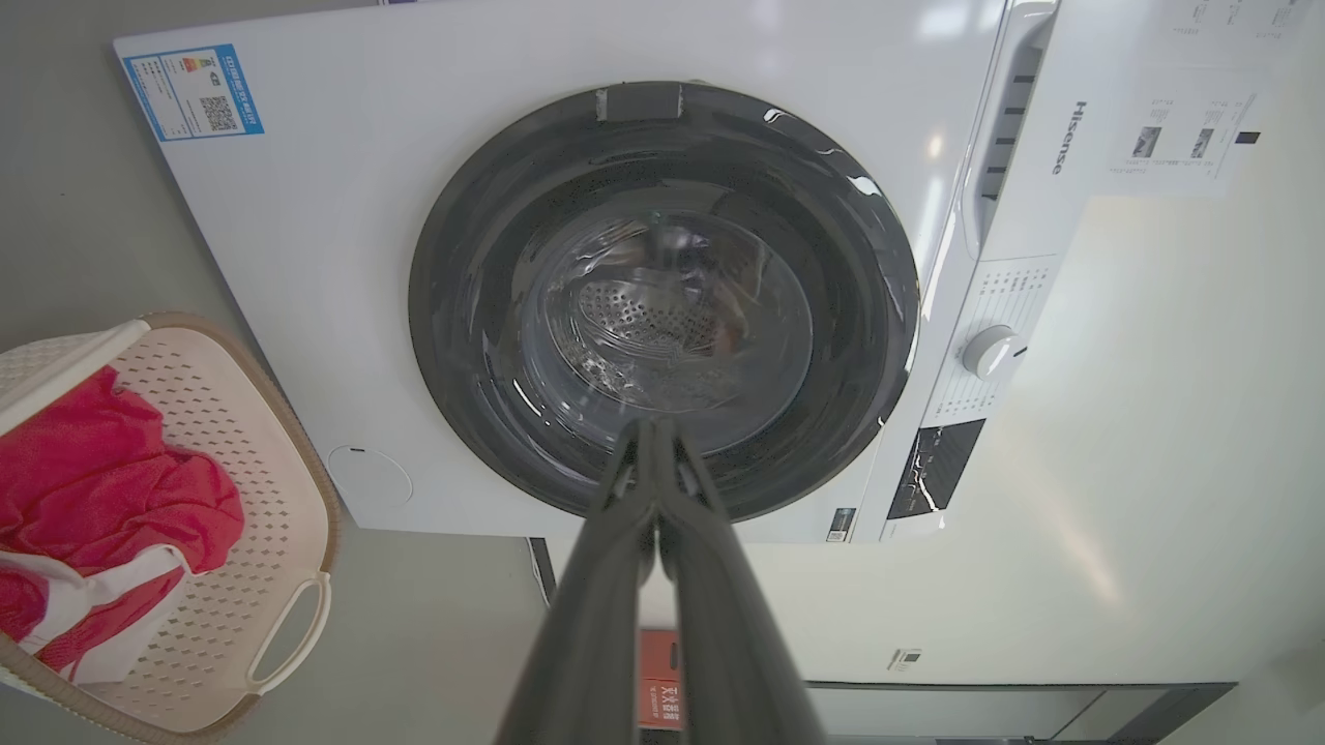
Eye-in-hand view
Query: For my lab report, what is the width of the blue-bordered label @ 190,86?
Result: 7.2 cm, roughly.
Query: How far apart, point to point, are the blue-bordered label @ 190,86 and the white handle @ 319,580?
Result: approx 46.2 cm
